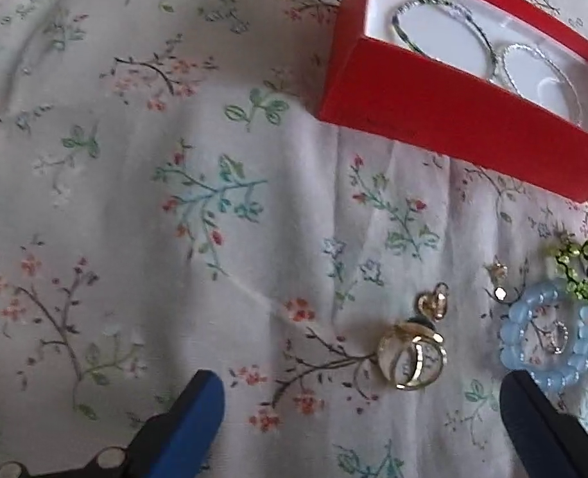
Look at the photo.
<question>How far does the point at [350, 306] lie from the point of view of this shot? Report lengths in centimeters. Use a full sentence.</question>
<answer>Along the camera's viewing axis, the point at [350, 306] is 15.5 cm out.</answer>
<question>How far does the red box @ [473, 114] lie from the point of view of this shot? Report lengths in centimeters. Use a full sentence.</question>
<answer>Along the camera's viewing axis, the red box @ [473, 114] is 15.6 cm out.</answer>
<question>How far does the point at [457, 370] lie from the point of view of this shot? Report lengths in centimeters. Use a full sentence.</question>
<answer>Along the camera's viewing axis, the point at [457, 370] is 15.6 cm out.</answer>
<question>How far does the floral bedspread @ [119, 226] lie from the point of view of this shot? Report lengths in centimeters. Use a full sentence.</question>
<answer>Along the camera's viewing axis, the floral bedspread @ [119, 226] is 14.9 cm out.</answer>
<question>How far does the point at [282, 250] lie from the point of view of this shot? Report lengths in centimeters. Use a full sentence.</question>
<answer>Along the camera's viewing axis, the point at [282, 250] is 15.5 cm out.</answer>
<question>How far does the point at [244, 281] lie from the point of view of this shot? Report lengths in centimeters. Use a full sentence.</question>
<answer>Along the camera's viewing axis, the point at [244, 281] is 14.9 cm out.</answer>
